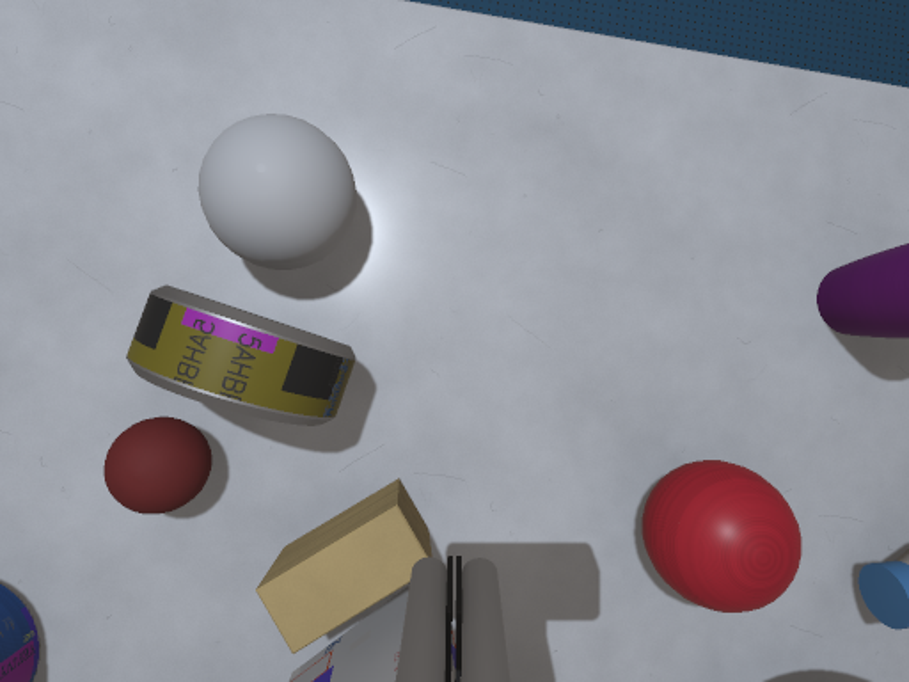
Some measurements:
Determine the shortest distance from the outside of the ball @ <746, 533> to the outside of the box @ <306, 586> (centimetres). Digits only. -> 10
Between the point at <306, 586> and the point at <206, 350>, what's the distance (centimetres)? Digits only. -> 10
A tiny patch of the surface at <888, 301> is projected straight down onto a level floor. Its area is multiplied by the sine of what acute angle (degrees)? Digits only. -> 2
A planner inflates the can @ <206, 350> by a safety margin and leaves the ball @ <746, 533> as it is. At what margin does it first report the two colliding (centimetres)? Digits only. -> 15
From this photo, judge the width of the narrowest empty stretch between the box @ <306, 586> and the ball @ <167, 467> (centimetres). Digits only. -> 5
